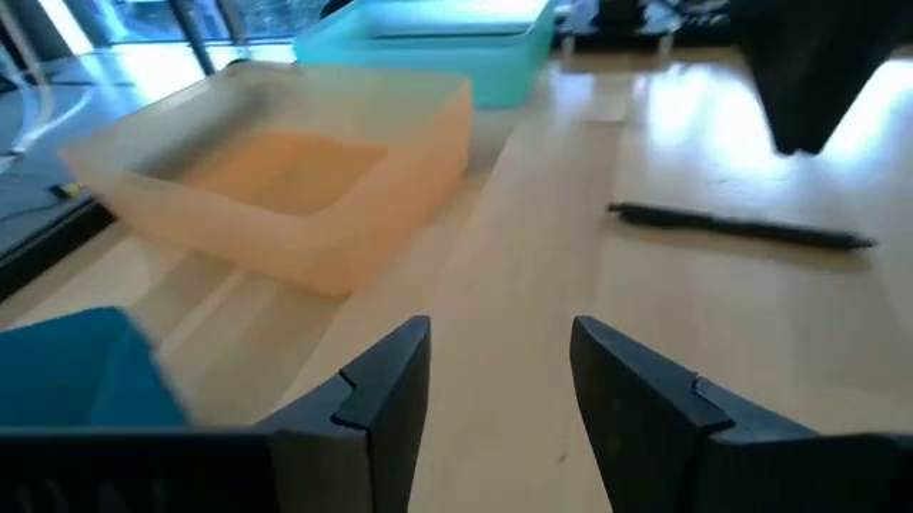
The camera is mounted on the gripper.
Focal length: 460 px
Query: From the point of view of a person staring straight into this camera, is the black pen at <635, 213> toward their right or left? Return JSON.
Result: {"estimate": "left"}
Query: Turned upside down, would this picture show the black pen at <635, 213> on the gripper's left? Return JSON.
Result: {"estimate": "yes"}
